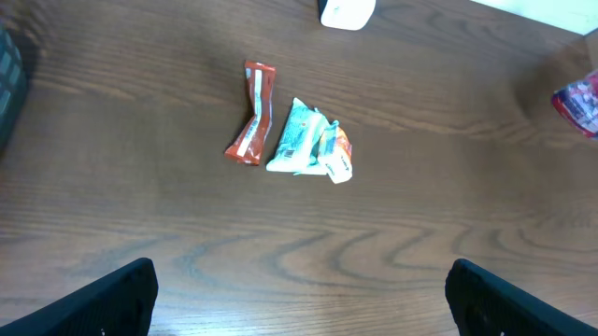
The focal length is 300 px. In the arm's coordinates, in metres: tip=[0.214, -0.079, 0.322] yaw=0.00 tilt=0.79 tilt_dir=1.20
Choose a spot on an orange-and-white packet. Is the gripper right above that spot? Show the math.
Orange-and-white packet: pixel (244, 150)
Going straight down, the gripper lands at: (212, 257)
Error right in the image ≈ 0.030 m
Error up in the image ≈ 0.145 m
Image right, in the arm's axes = (cos(yaw), sin(yaw)) = (cos(0.00), sin(0.00)) = (1.000, 0.000)
Image up, in the arm's axes = (-sin(yaw), cos(yaw)) = (0.000, 1.000)
Move = error right × image right + error up × image up = 0.030 × (1.000, 0.000) + 0.145 × (0.000, 1.000) = (0.030, 0.145) m
New position = tip + move = (0.214, -0.079) + (0.030, 0.145) = (0.244, 0.066) m
Length of the move = √(0.030² + 0.145²) = 0.148 m
Lined up (within 0.02 m)? 0.148 ≥ 0.02, so no
